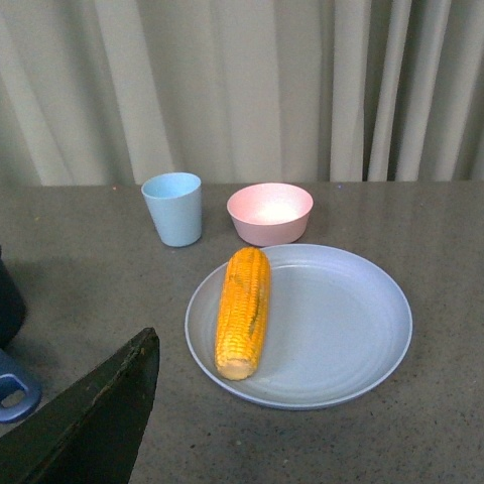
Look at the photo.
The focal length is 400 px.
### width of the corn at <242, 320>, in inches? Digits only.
1.8

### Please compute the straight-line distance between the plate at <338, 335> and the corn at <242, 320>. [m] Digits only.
0.101

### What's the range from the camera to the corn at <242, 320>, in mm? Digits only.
366

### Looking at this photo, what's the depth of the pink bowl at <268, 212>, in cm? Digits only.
60.2

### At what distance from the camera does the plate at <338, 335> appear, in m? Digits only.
0.403

